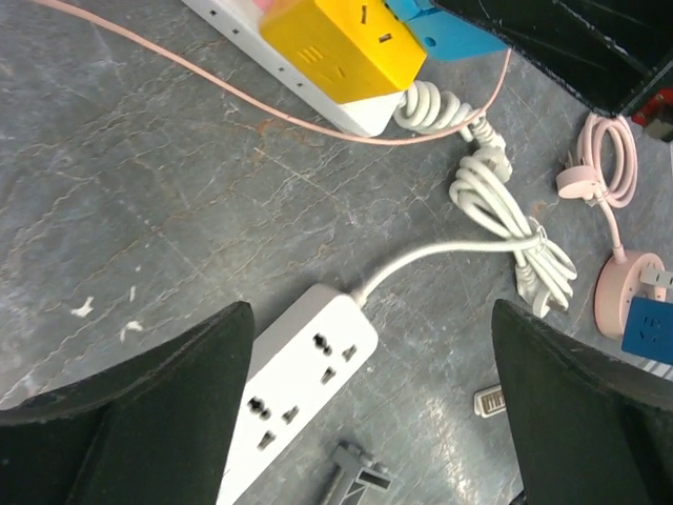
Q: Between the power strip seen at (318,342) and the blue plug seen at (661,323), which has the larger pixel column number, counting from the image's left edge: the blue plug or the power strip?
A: The blue plug.
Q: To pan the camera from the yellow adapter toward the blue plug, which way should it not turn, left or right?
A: Left.
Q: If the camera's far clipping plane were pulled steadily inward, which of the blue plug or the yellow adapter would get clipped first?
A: The blue plug.
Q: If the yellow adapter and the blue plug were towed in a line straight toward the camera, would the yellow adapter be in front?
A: Yes.
